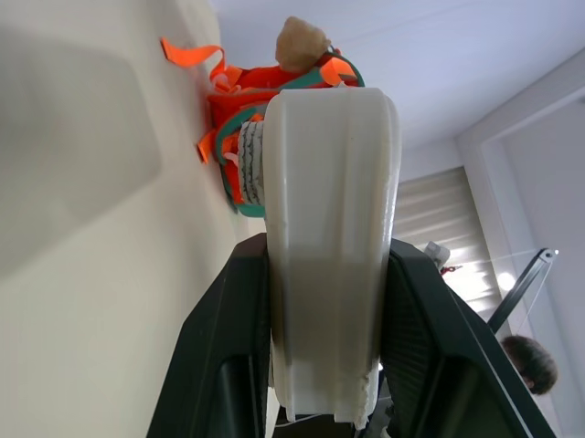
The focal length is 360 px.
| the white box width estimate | 2.5 cm. |
